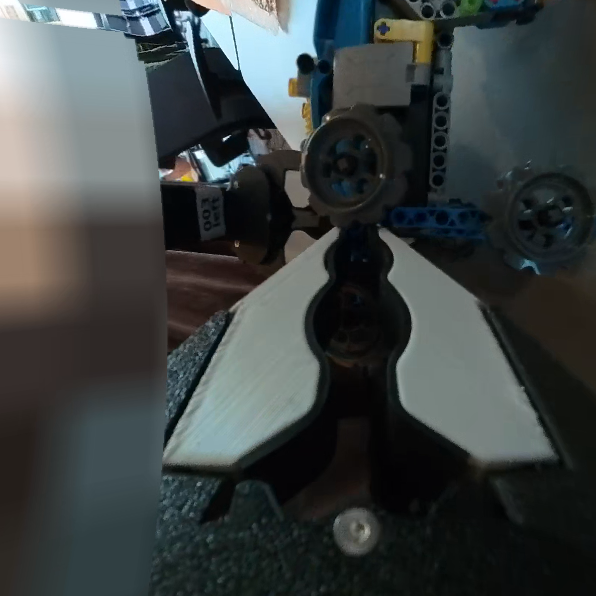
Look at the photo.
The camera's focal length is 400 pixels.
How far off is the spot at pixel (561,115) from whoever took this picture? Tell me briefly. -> Looks like 0.161m.
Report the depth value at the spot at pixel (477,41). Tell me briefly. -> Roughly 0.192m.
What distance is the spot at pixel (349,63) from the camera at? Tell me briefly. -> Roughly 0.141m from the viewpoint.
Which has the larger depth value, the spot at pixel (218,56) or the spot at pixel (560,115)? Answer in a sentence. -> I'd go with the spot at pixel (218,56).
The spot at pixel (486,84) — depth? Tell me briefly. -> Somewhere near 0.197m.
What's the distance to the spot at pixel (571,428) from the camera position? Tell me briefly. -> Around 0.063m.
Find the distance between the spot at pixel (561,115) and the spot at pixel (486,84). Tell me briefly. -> Around 0.051m, point to point.
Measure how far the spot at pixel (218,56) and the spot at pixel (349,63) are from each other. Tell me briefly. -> roughly 1.204m
